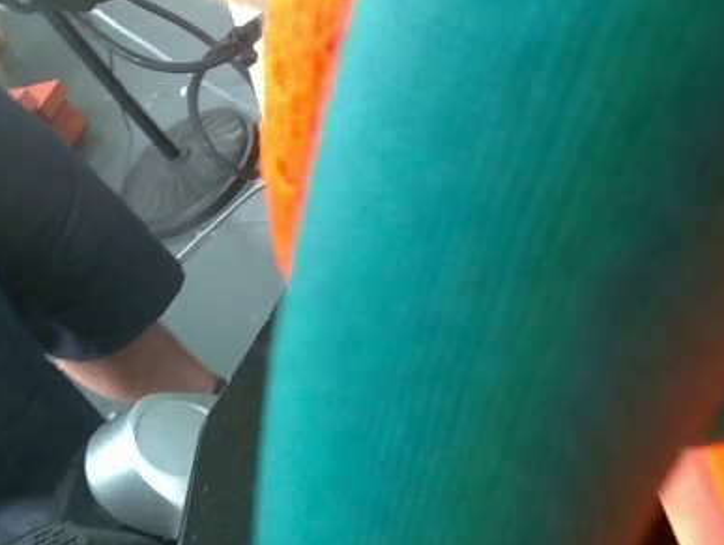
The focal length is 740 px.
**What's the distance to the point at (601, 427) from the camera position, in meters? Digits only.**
0.06

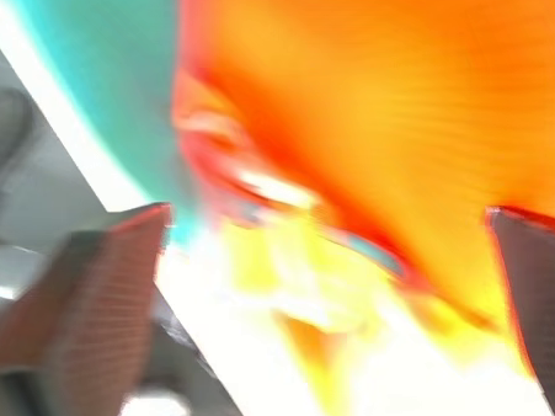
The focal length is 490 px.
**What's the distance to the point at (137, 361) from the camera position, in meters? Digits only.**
0.09

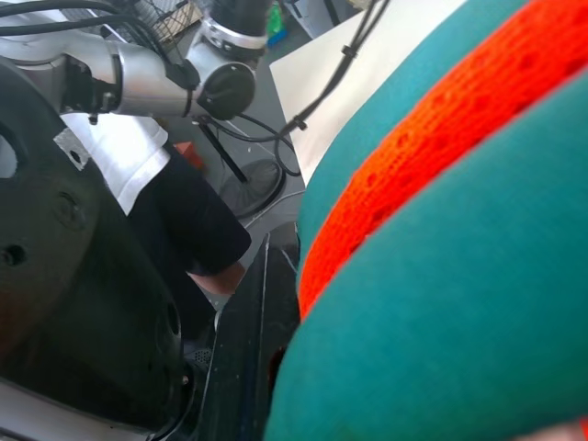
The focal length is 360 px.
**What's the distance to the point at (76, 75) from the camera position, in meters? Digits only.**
0.28

